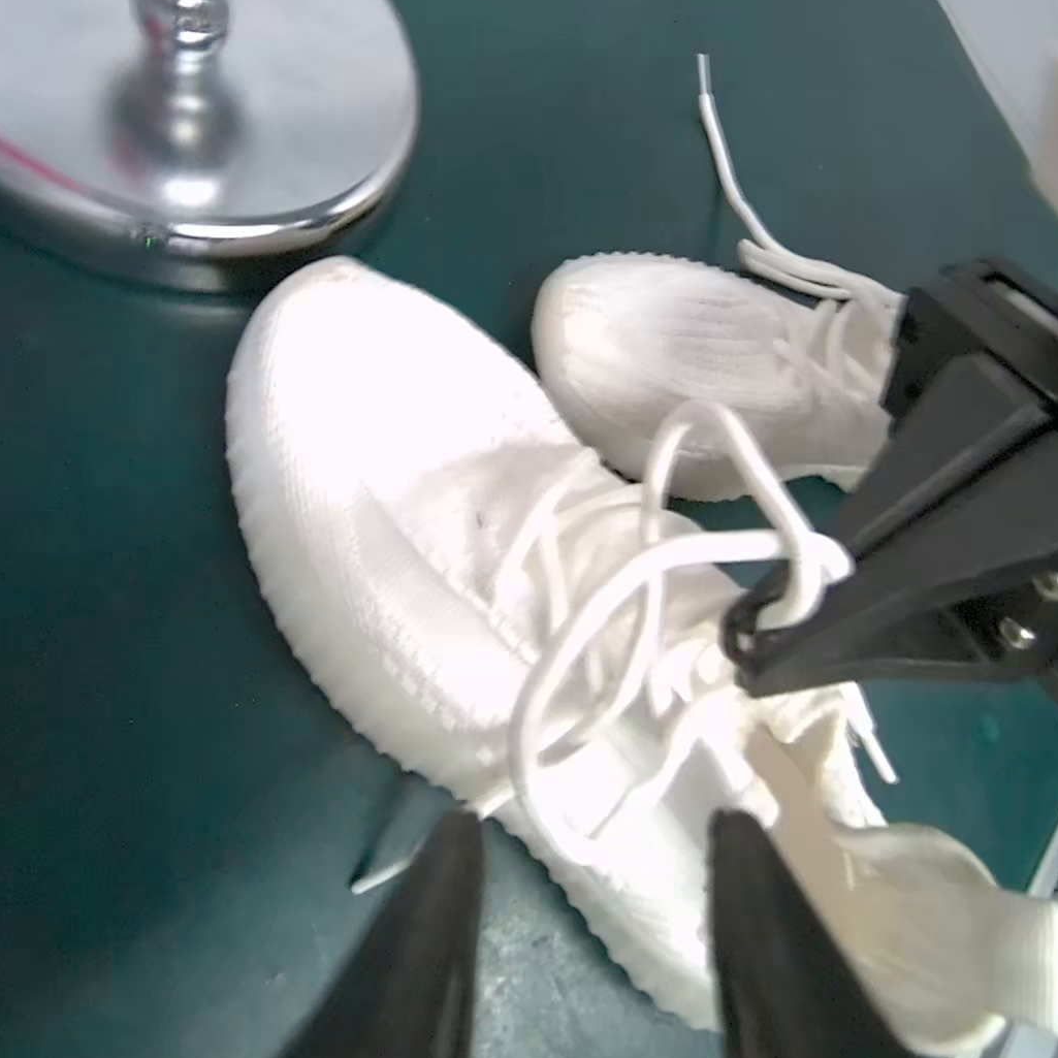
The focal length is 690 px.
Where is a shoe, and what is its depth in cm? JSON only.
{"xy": [494, 596], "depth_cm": 17.5}
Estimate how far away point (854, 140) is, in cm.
42.8
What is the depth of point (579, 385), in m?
0.228
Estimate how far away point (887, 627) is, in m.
0.139
